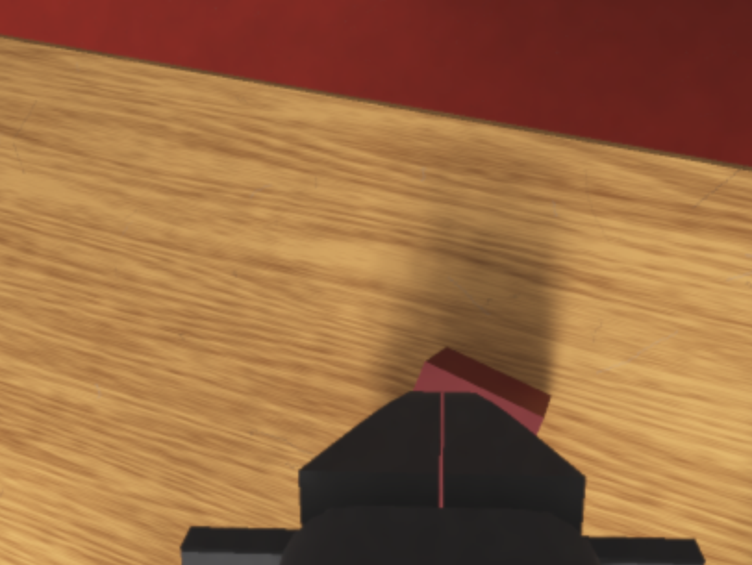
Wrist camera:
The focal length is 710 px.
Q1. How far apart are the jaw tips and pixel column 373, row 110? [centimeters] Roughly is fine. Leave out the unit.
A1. 16

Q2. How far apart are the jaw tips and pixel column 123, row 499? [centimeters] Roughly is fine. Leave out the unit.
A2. 22

